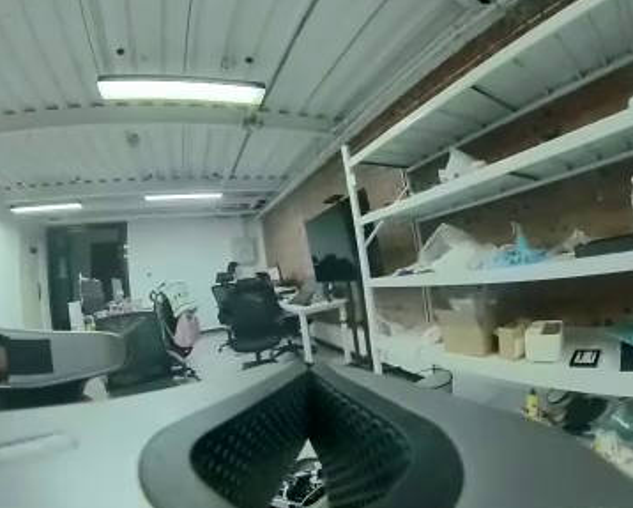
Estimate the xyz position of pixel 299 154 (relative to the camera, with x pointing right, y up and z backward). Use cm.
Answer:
(-24.1, 142.7, -364.5)

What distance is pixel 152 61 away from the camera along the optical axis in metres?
1.489

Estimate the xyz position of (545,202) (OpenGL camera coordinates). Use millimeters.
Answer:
(1238, 253, -1157)

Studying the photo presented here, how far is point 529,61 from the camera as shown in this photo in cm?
74.2

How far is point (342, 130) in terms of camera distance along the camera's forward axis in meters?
2.526

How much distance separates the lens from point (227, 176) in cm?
395.9

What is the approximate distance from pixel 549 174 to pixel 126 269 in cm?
605.7

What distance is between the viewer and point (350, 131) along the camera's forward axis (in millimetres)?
2464

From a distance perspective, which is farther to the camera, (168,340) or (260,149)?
(260,149)

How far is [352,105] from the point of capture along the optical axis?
2521 mm

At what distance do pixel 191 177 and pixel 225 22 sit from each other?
2.874 m

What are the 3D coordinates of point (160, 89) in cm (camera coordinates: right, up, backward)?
(-102.7, 105.9, -138.6)

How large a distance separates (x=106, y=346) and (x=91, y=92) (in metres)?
2.654

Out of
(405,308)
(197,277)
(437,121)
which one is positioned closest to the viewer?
(437,121)

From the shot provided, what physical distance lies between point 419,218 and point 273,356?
2.289 m

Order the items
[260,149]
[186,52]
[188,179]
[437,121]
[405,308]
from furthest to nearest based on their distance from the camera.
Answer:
[188,179], [260,149], [405,308], [186,52], [437,121]

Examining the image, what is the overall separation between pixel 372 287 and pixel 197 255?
4.403 metres

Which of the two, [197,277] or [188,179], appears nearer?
[188,179]

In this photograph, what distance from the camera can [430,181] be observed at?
1.824m

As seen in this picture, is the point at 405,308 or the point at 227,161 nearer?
the point at 405,308

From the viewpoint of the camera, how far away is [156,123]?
1.960 m

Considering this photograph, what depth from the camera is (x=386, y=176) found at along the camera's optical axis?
225.1 cm

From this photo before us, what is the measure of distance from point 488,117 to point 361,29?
1.143 meters
